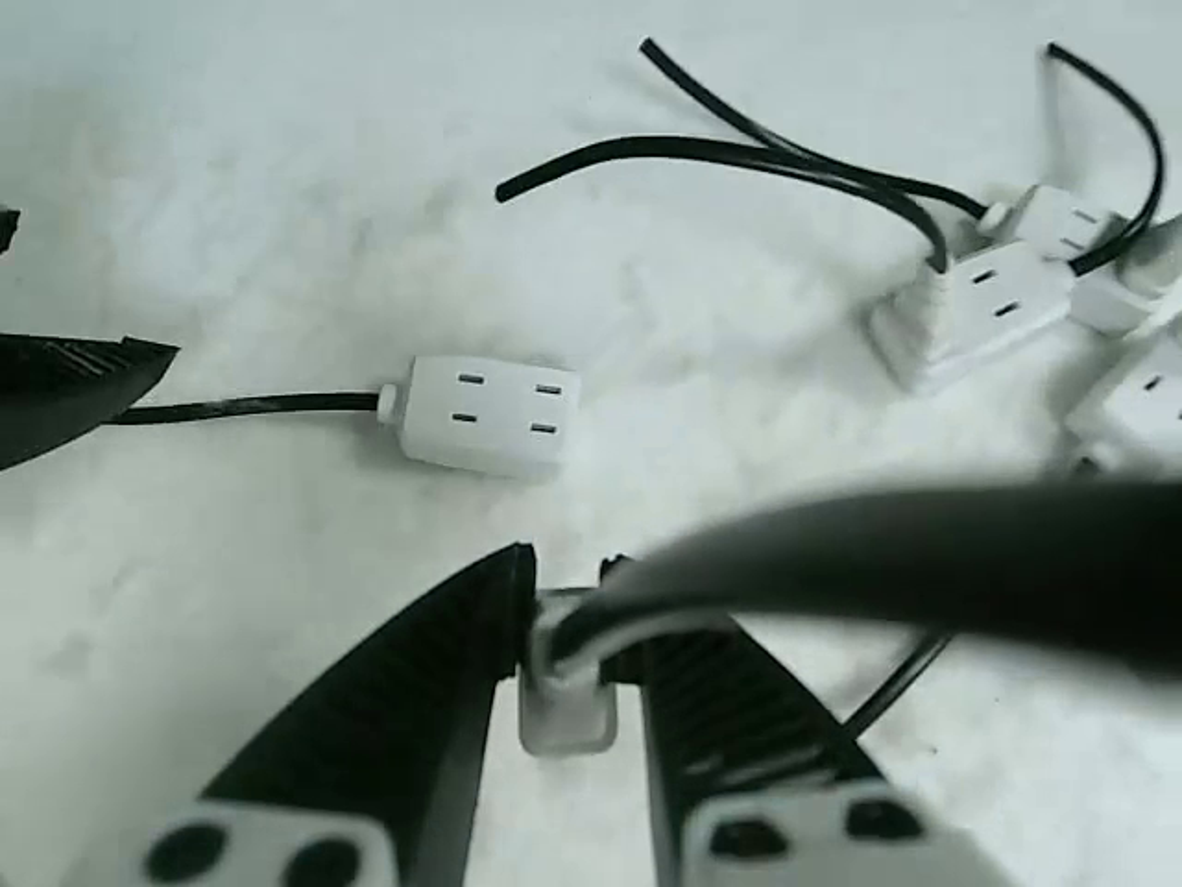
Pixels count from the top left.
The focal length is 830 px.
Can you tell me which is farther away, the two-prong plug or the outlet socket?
the outlet socket

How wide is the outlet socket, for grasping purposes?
33 millimetres

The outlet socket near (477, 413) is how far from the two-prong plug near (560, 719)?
123 millimetres

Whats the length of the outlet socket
56 millimetres

